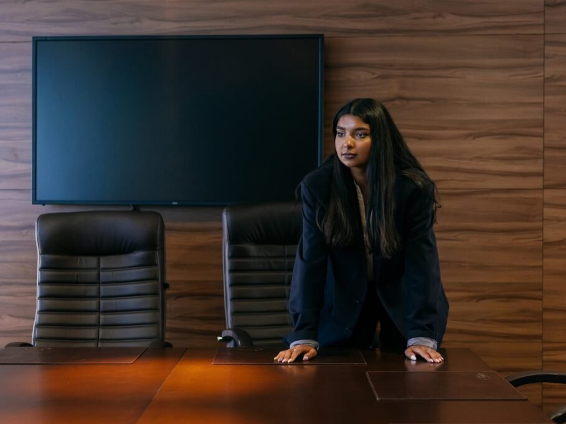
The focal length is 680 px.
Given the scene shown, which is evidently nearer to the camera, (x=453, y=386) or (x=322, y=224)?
(x=453, y=386)

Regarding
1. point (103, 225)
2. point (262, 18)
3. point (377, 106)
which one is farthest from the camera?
point (262, 18)

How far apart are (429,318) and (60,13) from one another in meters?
2.74

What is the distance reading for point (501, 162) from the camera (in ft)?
12.6

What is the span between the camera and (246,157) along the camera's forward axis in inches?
149

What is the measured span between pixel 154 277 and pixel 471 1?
2.30 metres

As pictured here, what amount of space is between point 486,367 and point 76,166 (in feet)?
8.36

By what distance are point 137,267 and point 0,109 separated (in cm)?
143

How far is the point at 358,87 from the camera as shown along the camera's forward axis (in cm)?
384

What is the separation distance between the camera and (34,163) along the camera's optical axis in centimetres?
381

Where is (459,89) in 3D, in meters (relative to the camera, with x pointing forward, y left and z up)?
(3.82, -0.99, 0.69)

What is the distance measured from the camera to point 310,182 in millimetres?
2518

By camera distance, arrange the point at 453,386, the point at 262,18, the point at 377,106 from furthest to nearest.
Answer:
the point at 262,18
the point at 377,106
the point at 453,386

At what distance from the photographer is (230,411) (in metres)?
1.73

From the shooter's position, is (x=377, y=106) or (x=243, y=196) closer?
(x=377, y=106)

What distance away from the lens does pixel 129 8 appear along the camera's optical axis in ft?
12.6

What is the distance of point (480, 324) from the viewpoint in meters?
3.88

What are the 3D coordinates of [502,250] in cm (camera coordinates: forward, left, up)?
(386, -124, -22)

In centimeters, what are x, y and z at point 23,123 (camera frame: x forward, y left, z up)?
(388, 148, 51)

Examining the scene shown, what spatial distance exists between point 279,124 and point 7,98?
156 centimetres

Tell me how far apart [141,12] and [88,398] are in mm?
2585

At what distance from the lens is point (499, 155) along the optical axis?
384 centimetres

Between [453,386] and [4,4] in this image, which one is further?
[4,4]
